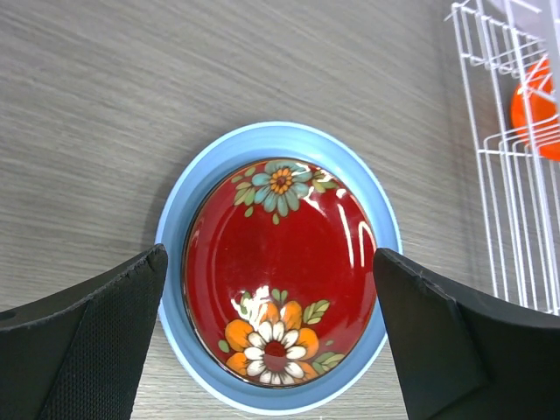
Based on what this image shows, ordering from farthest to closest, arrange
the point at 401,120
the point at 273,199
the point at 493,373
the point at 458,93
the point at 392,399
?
1. the point at 458,93
2. the point at 401,120
3. the point at 392,399
4. the point at 273,199
5. the point at 493,373

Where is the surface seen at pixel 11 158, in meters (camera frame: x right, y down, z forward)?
(-0.151, -0.030, 0.191)

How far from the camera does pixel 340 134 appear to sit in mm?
309

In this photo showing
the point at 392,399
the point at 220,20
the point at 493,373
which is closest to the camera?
the point at 493,373

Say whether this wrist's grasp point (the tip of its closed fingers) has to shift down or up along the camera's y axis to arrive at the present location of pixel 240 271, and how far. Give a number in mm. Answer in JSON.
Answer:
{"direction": "down", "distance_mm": 20}

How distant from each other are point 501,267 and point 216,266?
1.174 ft

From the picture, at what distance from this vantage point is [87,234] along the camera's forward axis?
204 mm

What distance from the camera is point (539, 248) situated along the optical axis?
0.449 meters

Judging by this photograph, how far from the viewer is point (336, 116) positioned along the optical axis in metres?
0.309

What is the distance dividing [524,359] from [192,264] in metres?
0.176

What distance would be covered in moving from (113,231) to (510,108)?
0.507 meters

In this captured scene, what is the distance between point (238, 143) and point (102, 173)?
88 mm

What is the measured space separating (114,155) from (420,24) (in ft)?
1.187

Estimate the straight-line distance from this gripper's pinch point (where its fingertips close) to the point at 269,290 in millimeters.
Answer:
86

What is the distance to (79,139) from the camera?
0.208 metres

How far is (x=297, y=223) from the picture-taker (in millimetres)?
240

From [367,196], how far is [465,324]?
0.679 ft

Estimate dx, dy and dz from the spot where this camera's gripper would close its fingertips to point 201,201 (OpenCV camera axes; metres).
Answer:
(-0.048, -0.025, 0.072)

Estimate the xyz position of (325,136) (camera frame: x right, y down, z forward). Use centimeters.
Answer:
(3.4, -5.9, 26.6)

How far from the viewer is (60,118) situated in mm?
205

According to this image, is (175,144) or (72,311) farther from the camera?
(175,144)

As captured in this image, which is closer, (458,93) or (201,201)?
(201,201)

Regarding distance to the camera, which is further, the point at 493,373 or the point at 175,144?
the point at 175,144

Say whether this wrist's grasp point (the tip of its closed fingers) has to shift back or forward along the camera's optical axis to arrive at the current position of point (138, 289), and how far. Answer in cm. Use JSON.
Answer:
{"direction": "back", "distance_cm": 3.2}

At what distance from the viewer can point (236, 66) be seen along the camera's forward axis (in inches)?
10.51

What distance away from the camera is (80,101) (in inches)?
8.30

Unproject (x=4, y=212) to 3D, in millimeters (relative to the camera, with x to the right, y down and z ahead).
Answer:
(-151, 0, 186)
